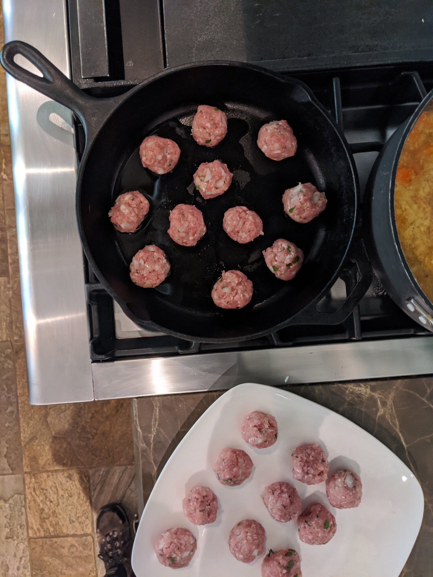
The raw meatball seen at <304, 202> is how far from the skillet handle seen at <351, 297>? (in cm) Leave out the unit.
12.0
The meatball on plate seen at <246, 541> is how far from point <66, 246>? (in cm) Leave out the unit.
40.4
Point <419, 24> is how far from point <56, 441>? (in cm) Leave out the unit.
76.2
